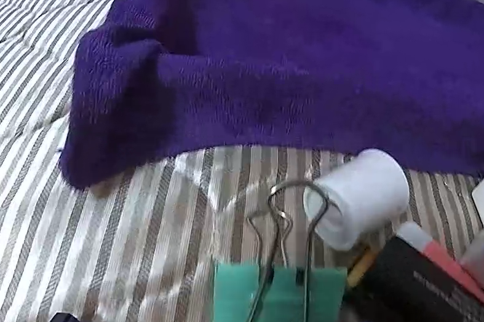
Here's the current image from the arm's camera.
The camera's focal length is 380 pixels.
> Going by the photo, to move the white roll at (367, 190) to where the teal binder clip at (261, 303) is, would you go right or left?
left
> Is the width of the white roll at (367, 190) under 0.4 inches? True or false?
false
> If you start at the teal binder clip at (261, 303) and move toward the white roll at (367, 190) in the picture, do you go down or up?
up
